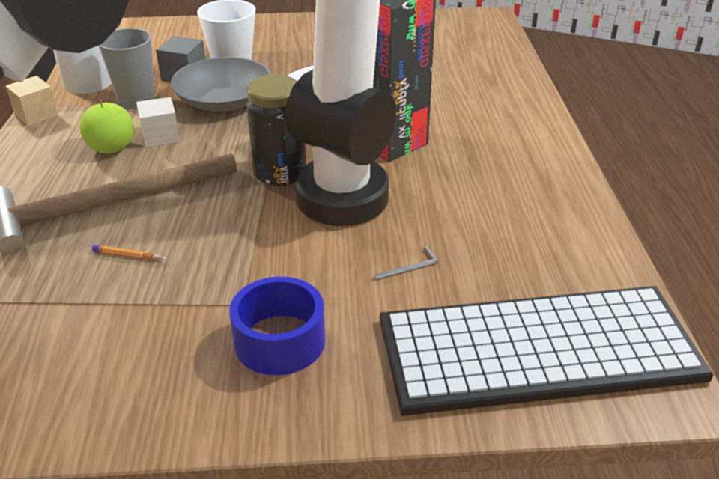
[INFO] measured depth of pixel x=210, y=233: 961 millimetres.
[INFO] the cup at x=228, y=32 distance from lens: 1262 millimetres.
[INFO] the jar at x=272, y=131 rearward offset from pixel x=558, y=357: 204 millimetres.
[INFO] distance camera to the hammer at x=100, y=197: 991 millimetres.
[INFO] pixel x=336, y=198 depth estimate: 959 millimetres.
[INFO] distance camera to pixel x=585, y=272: 903 millimetres.
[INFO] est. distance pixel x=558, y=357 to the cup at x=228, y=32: 763 millimetres.
